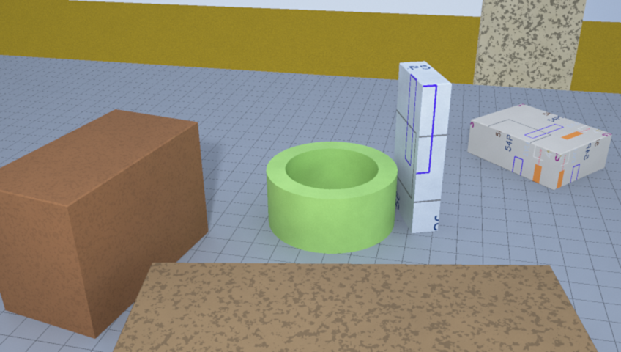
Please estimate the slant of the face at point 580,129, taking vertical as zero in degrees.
about 90°
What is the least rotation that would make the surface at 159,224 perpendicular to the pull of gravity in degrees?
about 90°
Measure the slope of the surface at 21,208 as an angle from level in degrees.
about 90°
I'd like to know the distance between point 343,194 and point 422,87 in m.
about 0.10 metres
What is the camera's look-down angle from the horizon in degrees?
about 27°
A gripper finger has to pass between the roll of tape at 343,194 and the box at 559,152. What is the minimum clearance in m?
about 0.14 metres
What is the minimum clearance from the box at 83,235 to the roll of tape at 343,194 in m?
about 0.05 metres
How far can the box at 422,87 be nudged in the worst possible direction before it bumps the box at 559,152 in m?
about 0.11 metres
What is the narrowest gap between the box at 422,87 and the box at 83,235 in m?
about 0.16 metres
